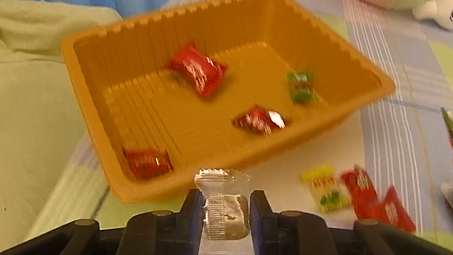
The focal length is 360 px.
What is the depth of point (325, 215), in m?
0.284
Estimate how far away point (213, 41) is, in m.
0.416
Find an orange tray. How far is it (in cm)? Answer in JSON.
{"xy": [332, 39], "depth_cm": 36.6}
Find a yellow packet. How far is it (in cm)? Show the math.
Location: (325, 193)
Edges: (312, 197), (340, 182)
Size in pixels = √((340 - 312)² + (197 - 182)²) = 32 px
Real size ≈ 2.8 cm
Distance = focal length · real size / size in pixels = 360 · 2.8 / 32 = 31.5 cm
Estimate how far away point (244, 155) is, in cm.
24.6
